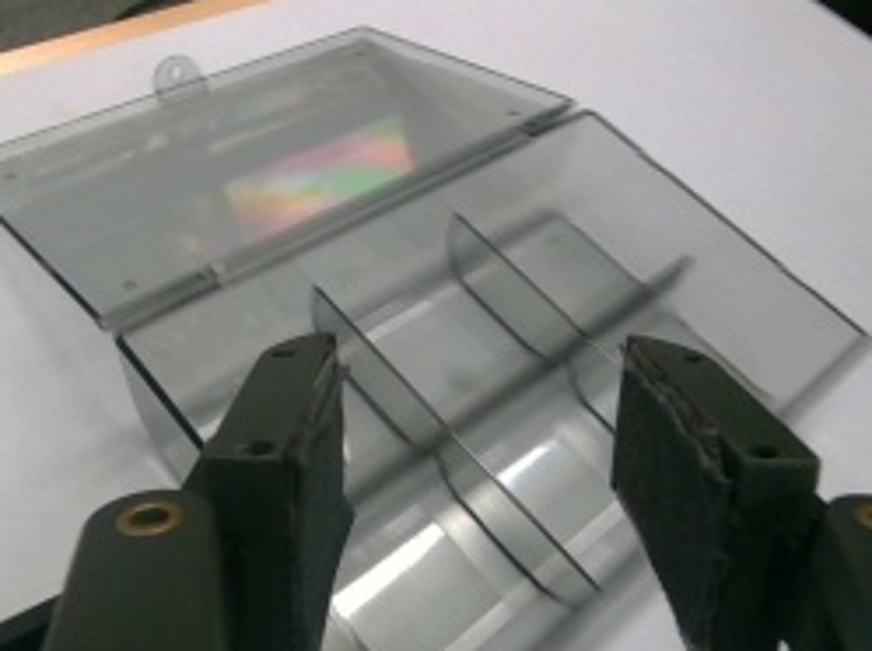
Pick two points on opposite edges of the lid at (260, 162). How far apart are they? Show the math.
Physical span: about 17.7 cm
Opposite edges: (29, 247), (500, 76)
Apparent span = sqrt((500 - 29)^2 + (247 - 76)^2) = 501 px
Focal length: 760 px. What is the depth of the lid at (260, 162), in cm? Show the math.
Distance = focal length * physical span / apparent span = 760 * 17.7 / 501 = 26.9 cm
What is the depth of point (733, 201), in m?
0.328
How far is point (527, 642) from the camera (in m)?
0.209
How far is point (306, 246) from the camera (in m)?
0.214
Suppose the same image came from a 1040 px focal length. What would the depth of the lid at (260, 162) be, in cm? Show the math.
Distance = focal length * physical span / apparent span = 1040 * 17.7 / 501 = 36.7 cm
